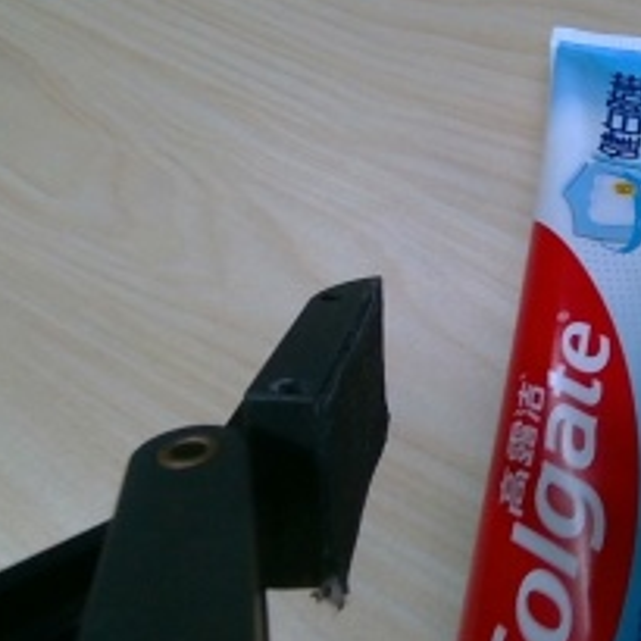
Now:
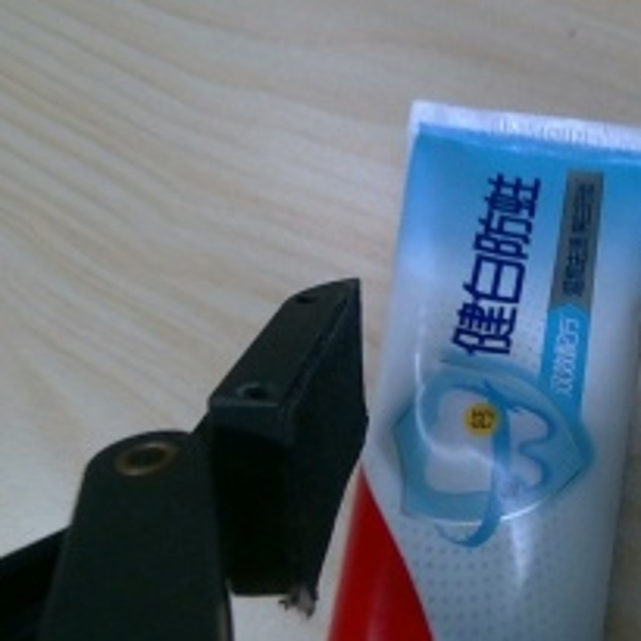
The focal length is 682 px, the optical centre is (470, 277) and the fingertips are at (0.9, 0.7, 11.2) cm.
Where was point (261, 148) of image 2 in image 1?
[433, 69]
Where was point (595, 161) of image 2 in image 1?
out of view
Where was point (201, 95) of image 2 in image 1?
[383, 35]
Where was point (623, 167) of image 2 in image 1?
out of view
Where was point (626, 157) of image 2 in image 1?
out of view
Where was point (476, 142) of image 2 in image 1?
[603, 52]
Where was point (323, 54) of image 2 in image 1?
[476, 10]
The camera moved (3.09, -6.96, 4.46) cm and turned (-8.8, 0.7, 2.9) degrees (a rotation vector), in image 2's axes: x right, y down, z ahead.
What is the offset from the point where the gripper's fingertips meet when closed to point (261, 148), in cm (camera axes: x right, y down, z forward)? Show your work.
In image 1: (433, 69)
Lens distortion: small
With the camera's turn undone = (433, 69) rotated by (8.8, -0.7, -2.9) degrees = (408, -50)
Disparity in y = -50 − 148 = -198 px
Pixels from centre = -50 − 277 = -327 px
Depth = (focal length × move down − pixels from centre × move ahead) ÷ disparity = (682 × (-6.96) − (-327) × 4.46) ÷ (-198) = (-4746.72 − (-1458.42)) ÷ (-198) = -3288.3 ÷ (-198) = 16.6 cm
Right of the camera = (x − centre x) × depth ÷ focal length = (261 − 470) × 16.6 ÷ 682 = -5.1 cm
Down from the camera = (y − centre y) × depth ÷ focal length = (148 − 277) × 16.6 ÷ 682 = -3.1 cm
Offset = (right, down, depth) − fingertips = (-5.1, -3.1, 16.6) − (0.9, 0.7, 11.2) = (-6.0, -3.8, 5.4) cm
Would the fingertips close on that exact spot? no
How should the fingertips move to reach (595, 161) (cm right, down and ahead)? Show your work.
In image 1: out of view, so can't triangulate
Depth by eye ≈ 13.5 cm
Right of the camera = (x − centre x) × depth ÷ focal length = (595 − 470) × 13.5 ÷ 682 = 2.5 cm
Down from the camera = (y − centre y) × depth ÷ focal length = (161 − 277) × 13.5 ÷ 682 = -2.3 cm
Offset = (right, down, depth) − fingertips = (2.5, -2.3, 13.5) − (0.9, 0.7, 11.2) = (1.6, -3.0, 2.3) cm
Would the fingertips close on that exact spot? no
